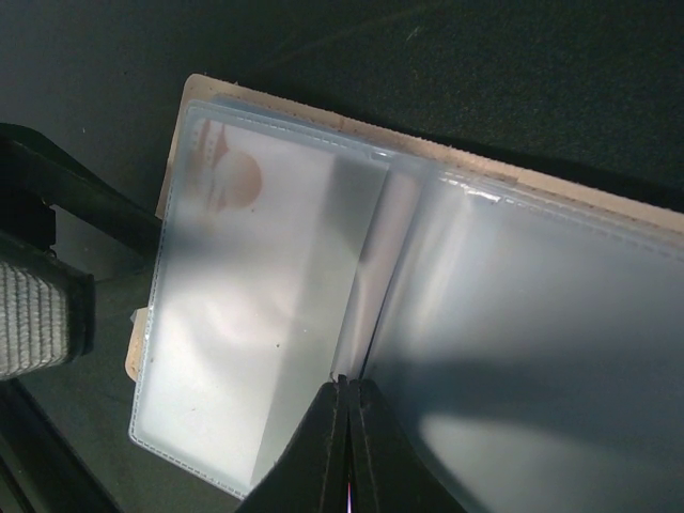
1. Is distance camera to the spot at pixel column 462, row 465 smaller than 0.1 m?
Yep.
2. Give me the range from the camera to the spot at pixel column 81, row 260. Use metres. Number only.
0.175
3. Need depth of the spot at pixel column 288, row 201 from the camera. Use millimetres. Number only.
94
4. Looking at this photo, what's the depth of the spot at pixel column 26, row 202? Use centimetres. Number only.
12.5
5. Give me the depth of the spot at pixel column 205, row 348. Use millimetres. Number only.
108
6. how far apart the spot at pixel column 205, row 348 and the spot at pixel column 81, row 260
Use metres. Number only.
0.102
